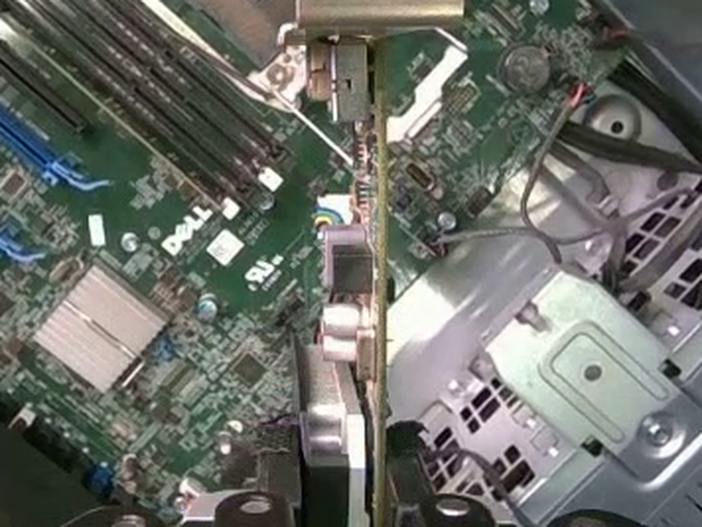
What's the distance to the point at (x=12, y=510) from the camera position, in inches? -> 11 inches
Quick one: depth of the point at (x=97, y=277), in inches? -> 13 inches
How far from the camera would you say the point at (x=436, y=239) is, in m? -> 0.34 metres
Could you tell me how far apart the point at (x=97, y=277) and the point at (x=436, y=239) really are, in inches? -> 6 inches
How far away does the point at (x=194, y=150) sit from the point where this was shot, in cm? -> 33 centimetres
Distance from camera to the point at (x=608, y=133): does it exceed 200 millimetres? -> yes
